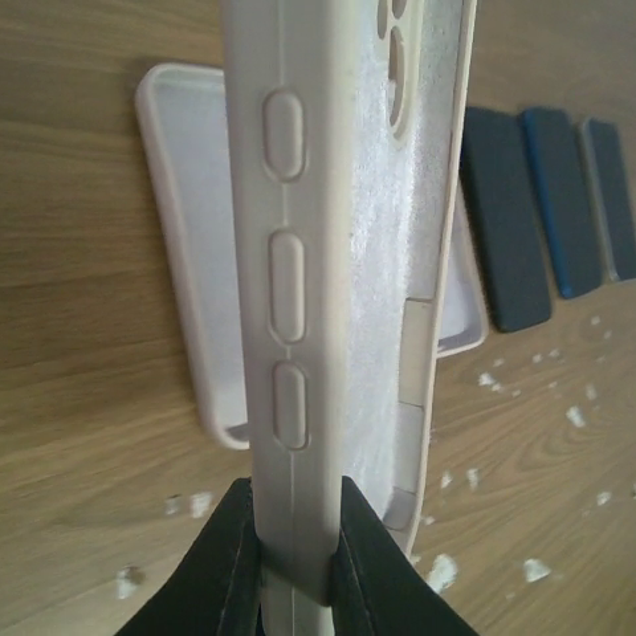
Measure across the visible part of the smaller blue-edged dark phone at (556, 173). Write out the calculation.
True size ~ 14.6 cm
Endpoints: (542, 107), (584, 293)
Size in the image = sqrt((584 - 542)**2 + (293 - 107)**2) = 191 px
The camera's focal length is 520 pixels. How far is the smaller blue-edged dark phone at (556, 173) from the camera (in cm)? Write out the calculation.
Distance = focal length * true size / size in the image = 520 * 14.6 / 191 = 39.7 cm
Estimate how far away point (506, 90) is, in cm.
38.1
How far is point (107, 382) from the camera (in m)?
0.178
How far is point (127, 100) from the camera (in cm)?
19.6
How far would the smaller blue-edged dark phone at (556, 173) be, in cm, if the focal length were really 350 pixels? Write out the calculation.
Distance = focal length * true size / size in the image = 350 * 14.6 / 191 = 26.8 cm
